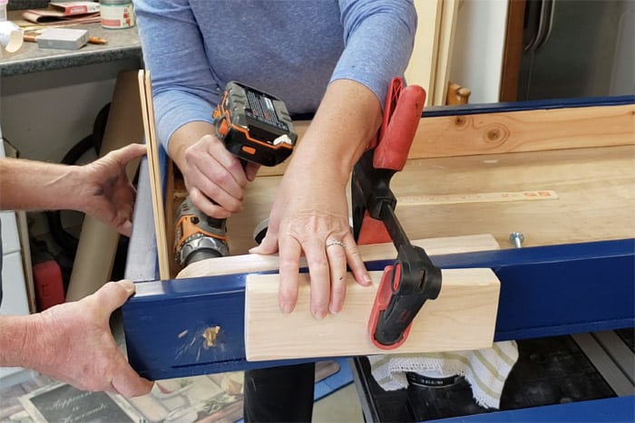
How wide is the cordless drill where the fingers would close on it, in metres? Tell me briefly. About 0.074 m, judging by the image.
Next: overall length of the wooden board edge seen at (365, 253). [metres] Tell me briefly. It measures roughly 0.341 m.
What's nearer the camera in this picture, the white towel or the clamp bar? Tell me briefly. The clamp bar, I think.
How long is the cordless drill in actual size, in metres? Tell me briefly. Around 0.218 m long.
